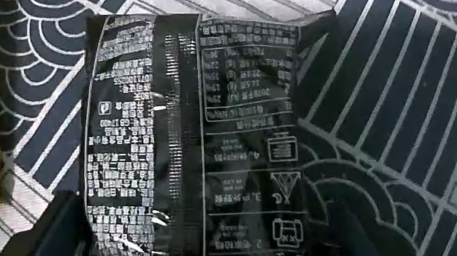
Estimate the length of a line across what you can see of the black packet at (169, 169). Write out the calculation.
True span ~ 6.2 cm
Endpoints: (80, 168), (300, 171)
Span in the image = sqrt((300 - 80)**2 + (171 - 168)**2) = 220 px
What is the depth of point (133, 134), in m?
0.100
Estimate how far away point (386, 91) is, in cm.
12.9
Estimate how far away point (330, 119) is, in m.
0.128
